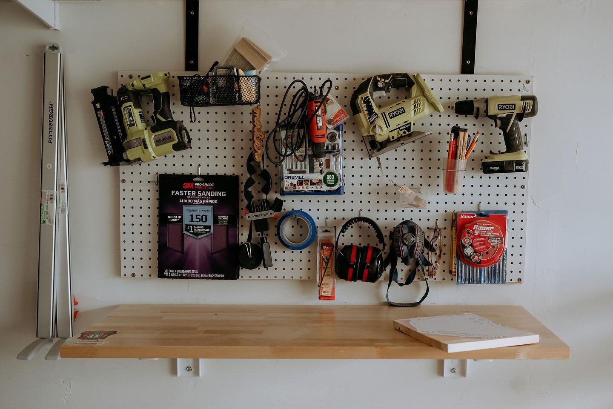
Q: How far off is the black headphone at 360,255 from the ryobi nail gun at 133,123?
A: 76 centimeters
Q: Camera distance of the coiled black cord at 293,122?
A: 136 centimeters
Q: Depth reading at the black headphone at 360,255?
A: 136 centimeters
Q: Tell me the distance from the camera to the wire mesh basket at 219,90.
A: 127 centimeters
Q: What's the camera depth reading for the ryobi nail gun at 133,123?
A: 133 centimeters
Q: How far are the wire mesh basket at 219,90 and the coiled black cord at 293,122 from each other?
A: 23 centimeters
